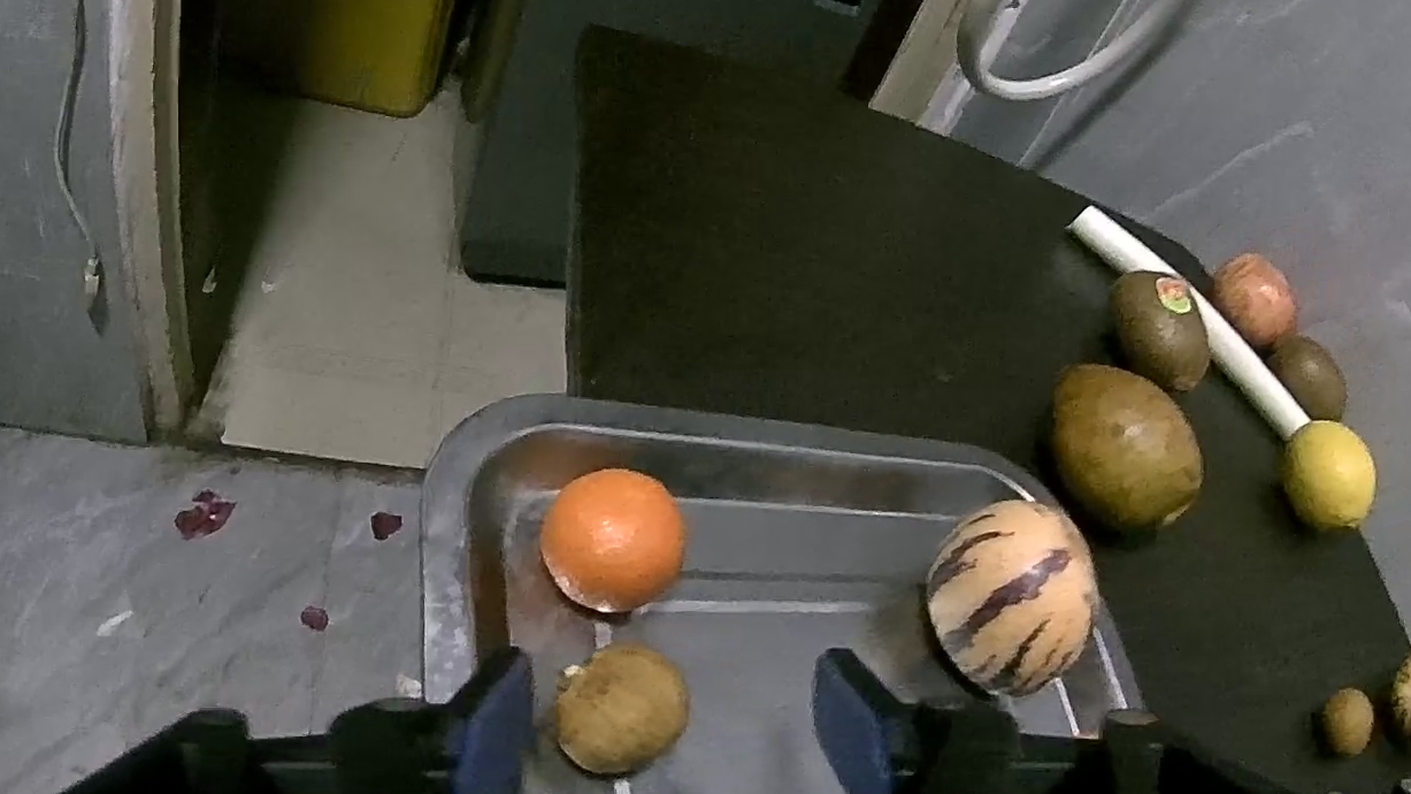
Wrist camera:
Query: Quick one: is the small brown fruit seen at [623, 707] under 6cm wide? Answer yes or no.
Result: yes
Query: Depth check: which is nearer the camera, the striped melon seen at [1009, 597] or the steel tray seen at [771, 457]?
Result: striped melon
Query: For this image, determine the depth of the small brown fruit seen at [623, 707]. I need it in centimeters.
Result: 17.1
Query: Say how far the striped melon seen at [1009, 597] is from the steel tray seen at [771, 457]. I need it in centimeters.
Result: 7.9
